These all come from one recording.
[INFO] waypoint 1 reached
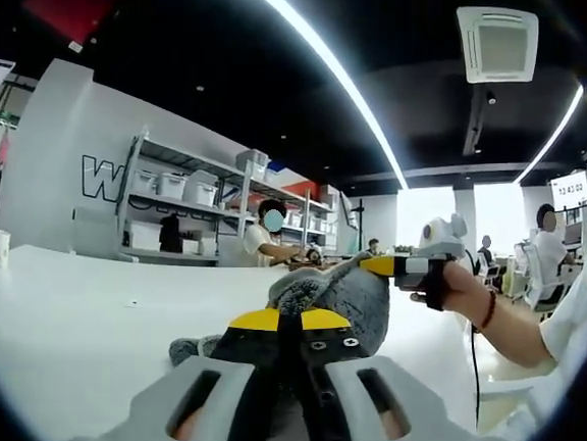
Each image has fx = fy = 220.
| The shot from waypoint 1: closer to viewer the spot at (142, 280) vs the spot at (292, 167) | The spot at (142, 280) |
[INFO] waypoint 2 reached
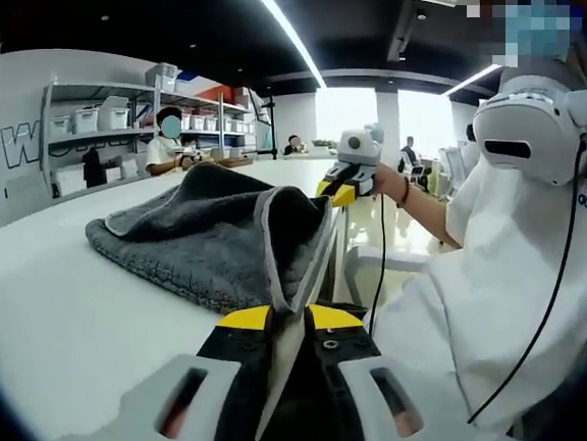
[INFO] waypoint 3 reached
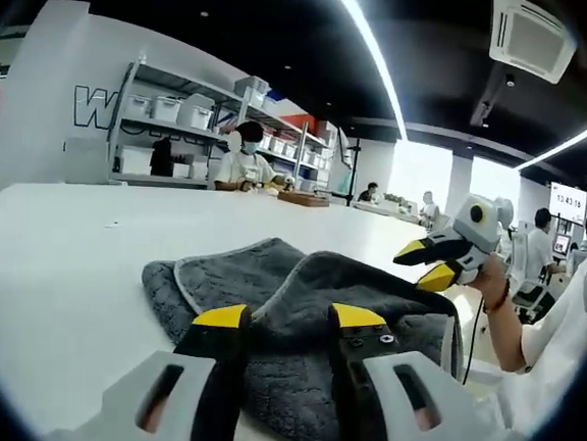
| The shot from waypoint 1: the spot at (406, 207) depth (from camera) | 5.03 metres |
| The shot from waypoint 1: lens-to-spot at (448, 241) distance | 0.28 metres |
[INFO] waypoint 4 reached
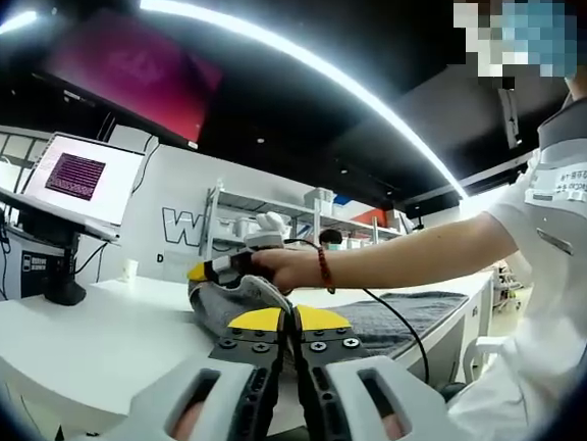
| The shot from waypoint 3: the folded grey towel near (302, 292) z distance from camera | 0.23 metres |
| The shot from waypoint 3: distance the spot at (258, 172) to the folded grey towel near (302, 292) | 1.58 metres |
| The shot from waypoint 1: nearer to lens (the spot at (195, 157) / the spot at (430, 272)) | The spot at (430, 272) |
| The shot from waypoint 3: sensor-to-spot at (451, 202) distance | 4.22 metres |
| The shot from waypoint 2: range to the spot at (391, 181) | 0.41 metres |
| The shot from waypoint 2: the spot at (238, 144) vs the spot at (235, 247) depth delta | 4.17 metres |
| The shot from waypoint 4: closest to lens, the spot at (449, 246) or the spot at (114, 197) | The spot at (449, 246) |
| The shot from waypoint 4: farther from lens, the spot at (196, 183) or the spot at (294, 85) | The spot at (196, 183) |
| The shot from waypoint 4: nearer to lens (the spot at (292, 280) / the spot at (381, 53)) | The spot at (292, 280) |
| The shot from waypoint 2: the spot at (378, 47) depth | 2.92 metres |
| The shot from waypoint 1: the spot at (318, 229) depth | 4.54 metres |
